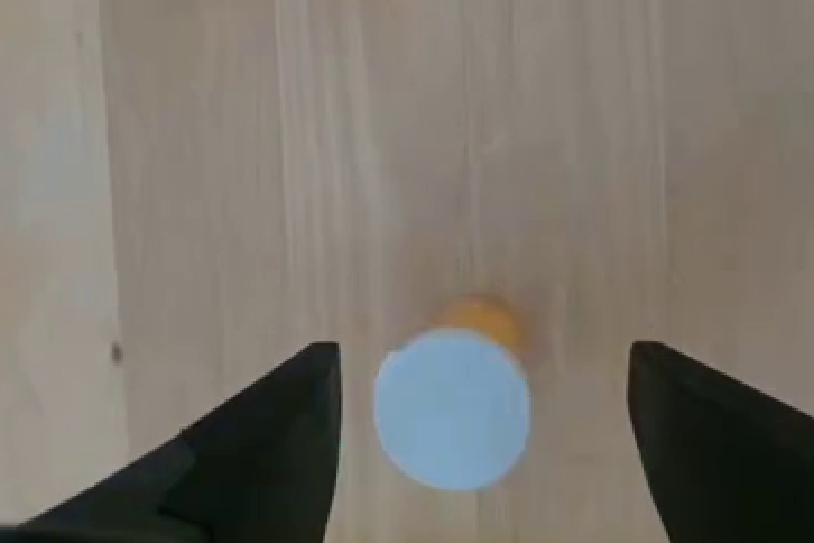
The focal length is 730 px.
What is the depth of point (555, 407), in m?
0.18
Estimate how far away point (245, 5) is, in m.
0.18
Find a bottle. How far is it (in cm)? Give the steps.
Location: (454, 411)
Edges: (375, 393), (528, 393)
Span in the image = 528 − 375 = 153 px
Physical span ≈ 2.5 cm
Distance = focal length × physical span ÷ span in the image = 730 × 2.5 ÷ 153 = 11.9 cm
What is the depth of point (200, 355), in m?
0.19
